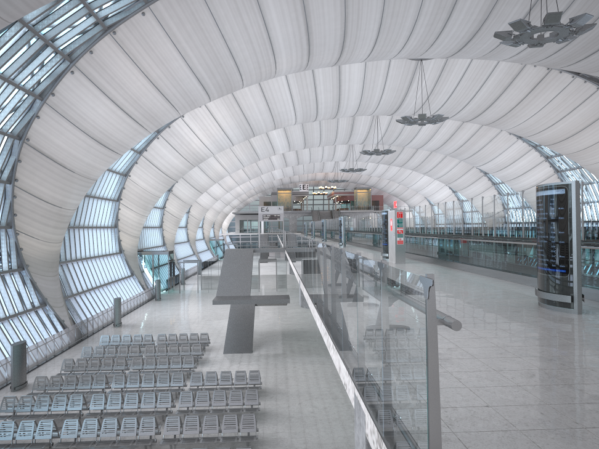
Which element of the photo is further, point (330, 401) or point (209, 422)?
point (330, 401)

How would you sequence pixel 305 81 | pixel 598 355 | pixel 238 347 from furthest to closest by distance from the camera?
pixel 305 81, pixel 238 347, pixel 598 355

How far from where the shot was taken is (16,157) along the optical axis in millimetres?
26564

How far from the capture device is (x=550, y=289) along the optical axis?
809 cm

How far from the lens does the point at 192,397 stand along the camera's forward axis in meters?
18.0

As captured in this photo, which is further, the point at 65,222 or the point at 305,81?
the point at 305,81

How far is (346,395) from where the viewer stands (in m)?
20.2

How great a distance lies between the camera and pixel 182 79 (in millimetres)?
28590

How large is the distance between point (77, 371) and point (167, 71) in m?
14.9

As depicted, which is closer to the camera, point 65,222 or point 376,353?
point 376,353

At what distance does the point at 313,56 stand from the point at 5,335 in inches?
843

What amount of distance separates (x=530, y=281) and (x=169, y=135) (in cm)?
3739

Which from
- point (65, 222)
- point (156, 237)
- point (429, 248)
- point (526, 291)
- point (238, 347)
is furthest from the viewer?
point (156, 237)

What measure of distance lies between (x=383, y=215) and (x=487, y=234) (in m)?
4.09

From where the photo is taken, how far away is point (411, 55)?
34.5 meters

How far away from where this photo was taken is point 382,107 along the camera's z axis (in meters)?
49.4

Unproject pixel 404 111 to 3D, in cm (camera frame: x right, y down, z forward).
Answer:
(983, -1055, 5097)

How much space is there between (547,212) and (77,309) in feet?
104

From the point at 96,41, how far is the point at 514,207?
19318mm

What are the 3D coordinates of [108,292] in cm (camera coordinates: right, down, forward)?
(-1414, 506, 4052)

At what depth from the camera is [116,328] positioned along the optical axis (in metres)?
34.6

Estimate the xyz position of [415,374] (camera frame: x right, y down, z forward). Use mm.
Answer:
(532, 688, 2503)

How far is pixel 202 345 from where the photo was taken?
27359 mm
